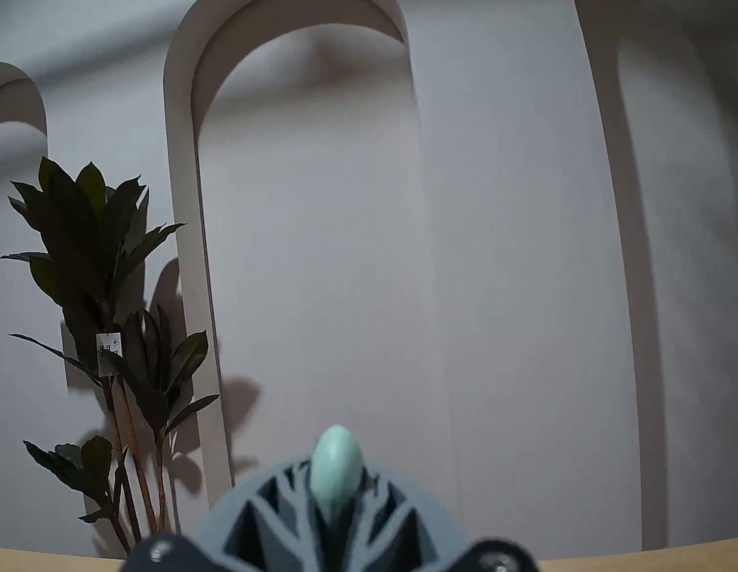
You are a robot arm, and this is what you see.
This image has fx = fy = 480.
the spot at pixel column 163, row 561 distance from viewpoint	7.1 cm.
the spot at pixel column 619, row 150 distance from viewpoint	150.5 cm.
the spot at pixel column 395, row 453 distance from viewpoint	154.1 cm.
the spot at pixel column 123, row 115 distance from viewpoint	153.1 cm.
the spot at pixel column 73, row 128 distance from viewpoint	156.0 cm.
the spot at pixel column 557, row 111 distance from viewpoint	135.0 cm.
